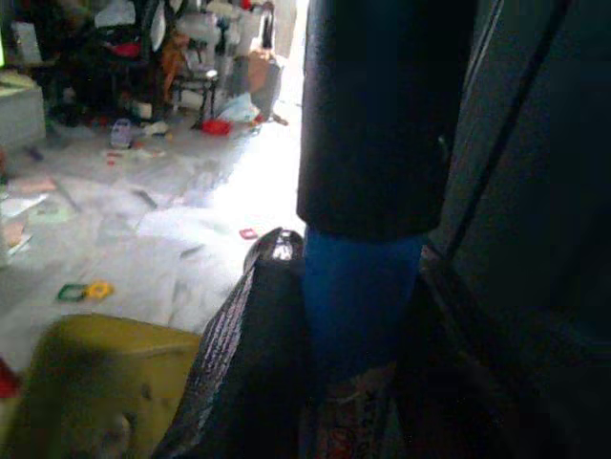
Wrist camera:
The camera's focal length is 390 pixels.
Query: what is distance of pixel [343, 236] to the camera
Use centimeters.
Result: It's roughly 5.8 centimeters from the lens.
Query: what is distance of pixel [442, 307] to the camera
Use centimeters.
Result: It's roughly 6.4 centimeters from the lens.
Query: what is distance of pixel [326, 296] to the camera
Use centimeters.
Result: It's roughly 6.5 centimeters from the lens.
